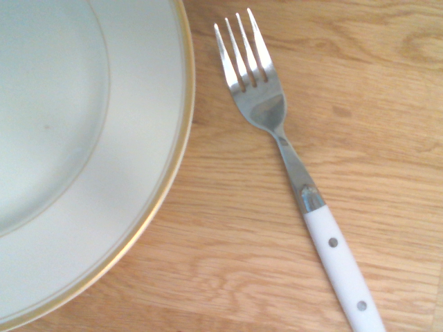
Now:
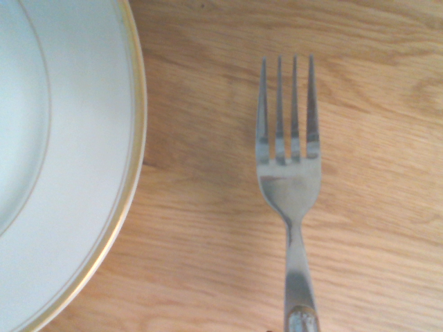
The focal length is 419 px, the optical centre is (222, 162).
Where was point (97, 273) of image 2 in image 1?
[150, 222]
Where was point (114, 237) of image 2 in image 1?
[170, 178]
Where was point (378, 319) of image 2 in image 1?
[400, 238]
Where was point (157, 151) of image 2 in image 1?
[196, 109]
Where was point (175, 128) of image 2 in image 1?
[210, 89]
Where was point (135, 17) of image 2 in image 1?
out of view
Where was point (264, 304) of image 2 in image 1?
[301, 235]
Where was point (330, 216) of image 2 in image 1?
[349, 153]
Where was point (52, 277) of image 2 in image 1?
[117, 218]
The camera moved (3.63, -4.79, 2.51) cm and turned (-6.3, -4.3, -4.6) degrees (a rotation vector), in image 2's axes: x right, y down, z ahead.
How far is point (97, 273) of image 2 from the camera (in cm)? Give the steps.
Same point in image 1: (150, 222)
Lens distortion: small
Corrected for the turn = (150, 222) rotated by (6.3, 4.3, 4.6) degrees = (180, 171)
Shift in y = 171 - 273 = -102 px
Pixels from centre = 171 - 162 = 9 px
Depth = (focal length × move down - pixels from centre × move ahead) / shift = (419 × (-4.79) - 9 × 2.51) / (-102) = (-2007.01 - 22.59) / (-102) = -2029.6 / (-102) = 19.9 cm
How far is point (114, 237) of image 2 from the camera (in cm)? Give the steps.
Same point in image 1: (170, 178)
Lens distortion: small
Corrected for the turn = (170, 178) rotated by (6.3, 4.3, 4.6) degrees = (202, 129)
Shift in y = 129 - 237 = -108 px
Pixels from centre = 129 - 162 = -33 px
Depth = (focal length × move down - pixels from centre × move ahead) / shift = (419 × (-4.79) - (-33) × 2.51) / (-108) = (-2007.01 - (-82.83)) / (-108) = -1924.18 / (-108) = 17.8 cm
